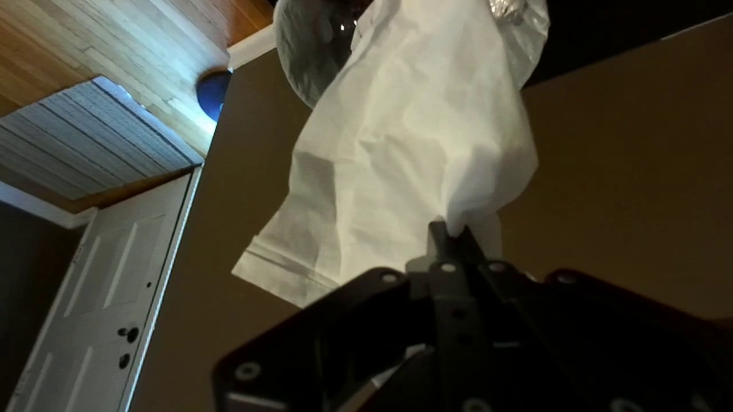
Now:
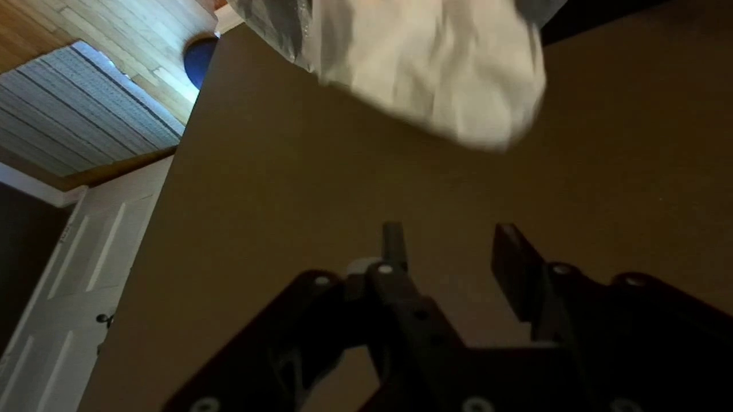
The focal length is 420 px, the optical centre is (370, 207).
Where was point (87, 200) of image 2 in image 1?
[98, 221]
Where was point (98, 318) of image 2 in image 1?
[120, 332]
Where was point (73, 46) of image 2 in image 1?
[94, 80]
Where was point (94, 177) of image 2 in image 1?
[104, 199]
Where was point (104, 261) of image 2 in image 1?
[119, 279]
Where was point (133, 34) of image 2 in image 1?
[150, 69]
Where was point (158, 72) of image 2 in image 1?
[172, 102]
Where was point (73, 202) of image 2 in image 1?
[84, 224]
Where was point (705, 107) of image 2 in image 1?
[637, 142]
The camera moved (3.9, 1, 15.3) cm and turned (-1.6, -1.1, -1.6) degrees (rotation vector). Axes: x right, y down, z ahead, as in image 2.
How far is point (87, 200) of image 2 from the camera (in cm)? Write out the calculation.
Match in image 1: (98, 221)
Lens distortion: small
Corrected for the turn = (98, 221) rotated by (1.6, 1.1, 1.6) degrees = (109, 202)
Shift in x = 109 - 87 = 22 px
Pixels from centre = 109 - 370 = -261 px
Depth = (focal length × move right - pixels from centre × move ahead) / shift = (420 × 3.9 - (-261) × 15.3) / 22 = (1638 - (-3993.3)) / 22 = 5631.3 / 22 = 256.0 cm
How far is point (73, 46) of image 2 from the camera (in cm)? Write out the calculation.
Match in image 1: (94, 80)
Lens distortion: small
Corrected for the turn = (94, 80) rotated by (1.6, 1.1, 1.6) degrees = (107, 61)
Shift in x = 107 - 73 = 34 px
Pixels from centre = 107 - 370 = -263 px
Depth = (focal length × move right - pixels from centre × move ahead) / shift = (420 × 3.9 - (-263) × 15.3) / 34 = (1638 - (-4023.9)) / 34 = 5661.9 / 34 = 166.5 cm
